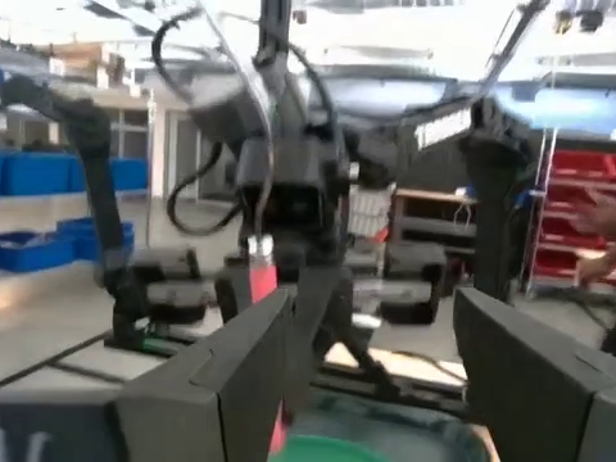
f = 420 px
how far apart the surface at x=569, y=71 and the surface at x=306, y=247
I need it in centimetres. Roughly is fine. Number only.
498
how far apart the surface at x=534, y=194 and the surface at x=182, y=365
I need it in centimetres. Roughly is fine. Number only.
397
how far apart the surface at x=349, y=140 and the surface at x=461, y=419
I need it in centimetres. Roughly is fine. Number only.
44
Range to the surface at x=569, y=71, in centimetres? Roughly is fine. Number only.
410
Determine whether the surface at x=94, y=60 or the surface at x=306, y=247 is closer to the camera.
surface at x=306, y=247
